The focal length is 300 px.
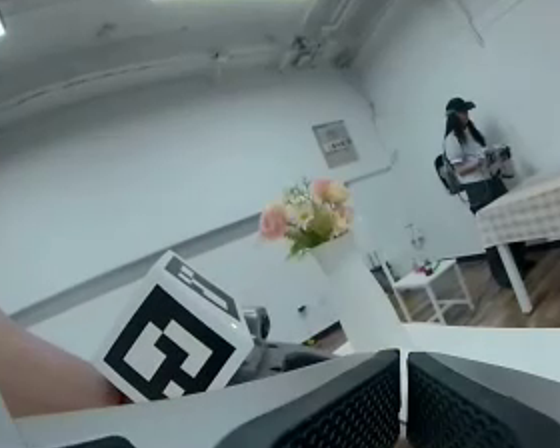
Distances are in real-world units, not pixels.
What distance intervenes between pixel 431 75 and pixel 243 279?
2775 millimetres

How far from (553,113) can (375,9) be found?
234.8 cm

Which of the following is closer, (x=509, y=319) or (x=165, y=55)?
(x=509, y=319)

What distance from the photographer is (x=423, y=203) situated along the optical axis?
3323mm

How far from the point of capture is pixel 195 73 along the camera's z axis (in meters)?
3.154

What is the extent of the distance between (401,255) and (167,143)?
2.792 m

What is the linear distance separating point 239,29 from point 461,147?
249.6 centimetres

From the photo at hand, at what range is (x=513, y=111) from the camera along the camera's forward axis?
1.905 metres

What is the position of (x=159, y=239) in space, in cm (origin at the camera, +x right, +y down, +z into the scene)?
(-108.8, 13.8, 286.7)

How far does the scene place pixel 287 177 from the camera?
3232 mm

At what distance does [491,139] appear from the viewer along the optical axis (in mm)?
2205

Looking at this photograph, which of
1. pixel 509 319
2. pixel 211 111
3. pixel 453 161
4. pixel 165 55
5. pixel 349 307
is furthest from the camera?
pixel 211 111

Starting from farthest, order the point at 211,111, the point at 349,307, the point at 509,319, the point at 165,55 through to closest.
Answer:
the point at 211,111 → the point at 165,55 → the point at 509,319 → the point at 349,307

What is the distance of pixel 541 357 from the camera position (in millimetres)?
261

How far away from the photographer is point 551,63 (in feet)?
4.766

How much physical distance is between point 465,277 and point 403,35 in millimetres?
2750

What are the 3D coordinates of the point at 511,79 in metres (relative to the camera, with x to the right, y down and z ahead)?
(1.826, -1.244, 1.824)

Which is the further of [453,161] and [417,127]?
[417,127]

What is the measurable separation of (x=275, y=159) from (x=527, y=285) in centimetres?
267.2

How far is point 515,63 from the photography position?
5.693ft

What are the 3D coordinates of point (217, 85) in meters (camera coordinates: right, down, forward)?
(-0.740, -1.447, 3.219)

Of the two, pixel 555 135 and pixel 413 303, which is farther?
pixel 413 303

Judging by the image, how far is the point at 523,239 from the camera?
4.261ft
